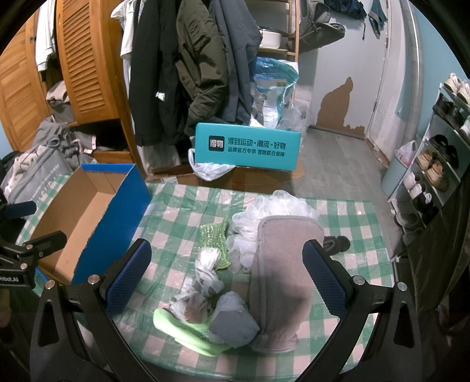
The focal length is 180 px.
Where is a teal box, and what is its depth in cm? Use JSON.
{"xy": [237, 145], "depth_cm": 56.3}
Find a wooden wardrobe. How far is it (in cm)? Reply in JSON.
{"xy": [103, 78], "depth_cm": 54.9}
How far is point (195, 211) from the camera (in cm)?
40.3
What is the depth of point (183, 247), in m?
0.35
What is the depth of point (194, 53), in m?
0.51
